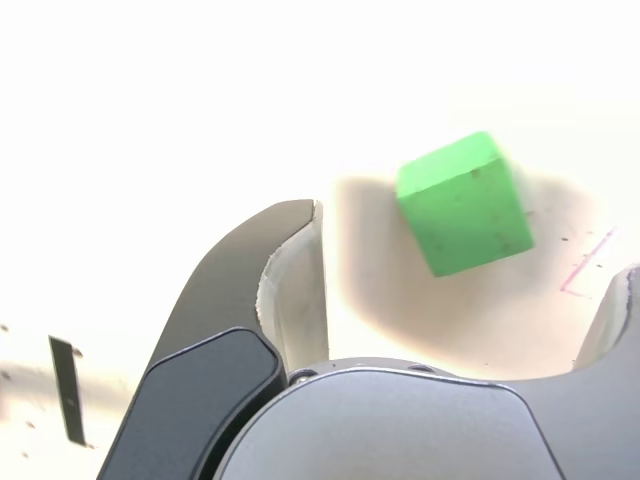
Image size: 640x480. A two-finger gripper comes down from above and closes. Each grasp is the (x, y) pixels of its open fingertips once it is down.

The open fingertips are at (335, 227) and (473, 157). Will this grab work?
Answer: No

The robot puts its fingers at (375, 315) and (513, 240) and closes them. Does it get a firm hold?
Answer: No

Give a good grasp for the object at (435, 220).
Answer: [[392, 220], [533, 164]]

